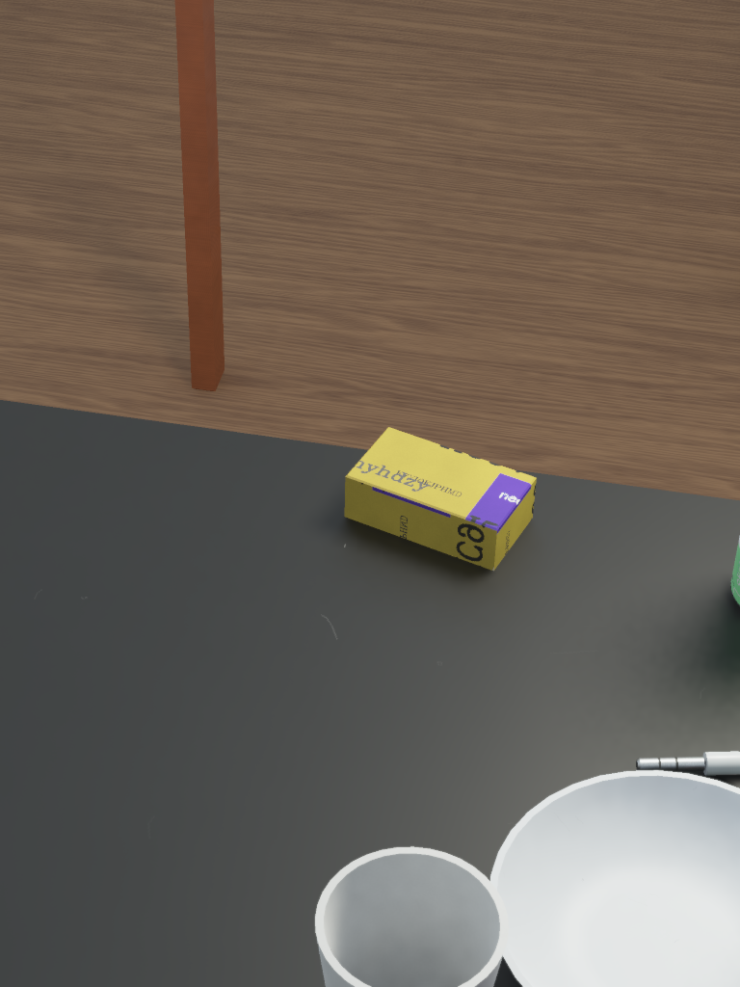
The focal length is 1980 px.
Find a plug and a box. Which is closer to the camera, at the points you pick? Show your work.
Plug: pixel (695, 763), depth ≈ 85.9 cm
Box: pixel (439, 497), depth ≈ 96.3 cm
Comparison: 85.9 < 96.3
Closer: plug
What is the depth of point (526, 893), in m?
0.792
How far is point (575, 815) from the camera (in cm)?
81.7
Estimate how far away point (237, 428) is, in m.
2.552
